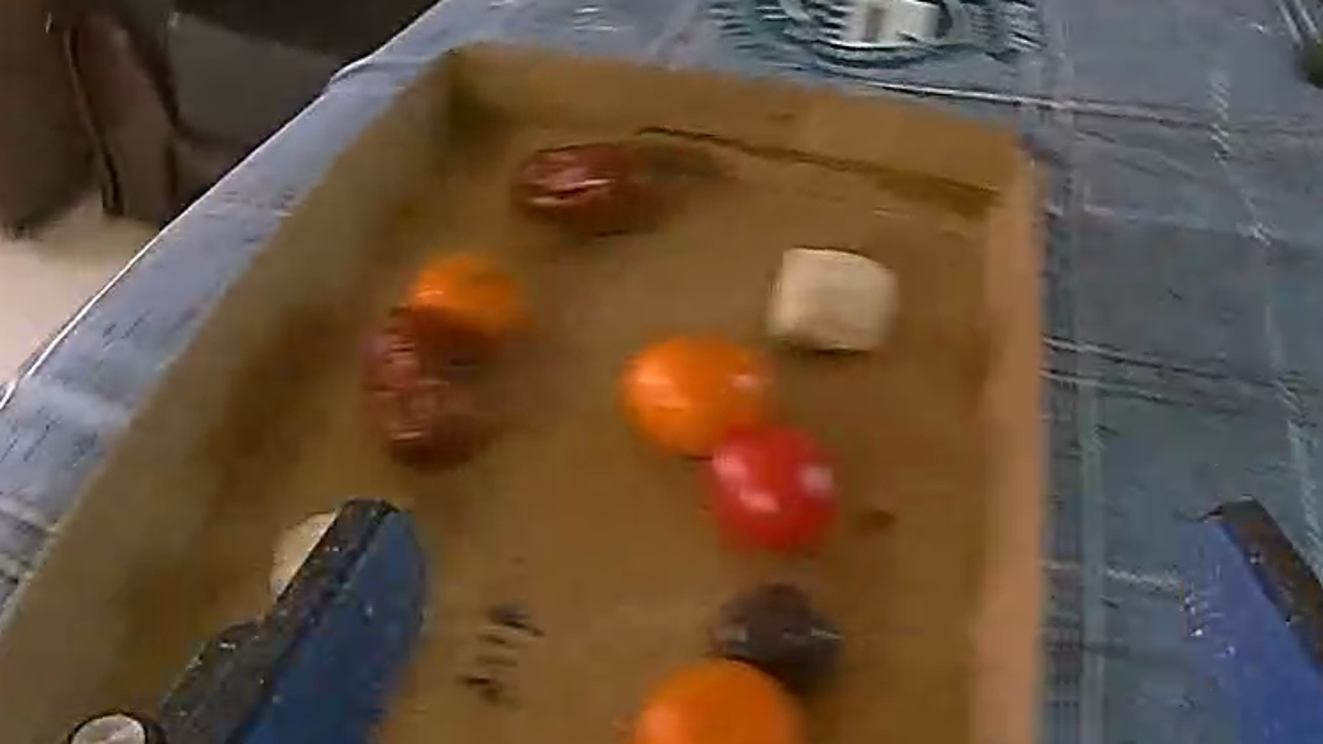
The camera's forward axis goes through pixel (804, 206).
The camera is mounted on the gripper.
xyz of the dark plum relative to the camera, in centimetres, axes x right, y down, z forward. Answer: (-0.5, 9.0, 22.0)
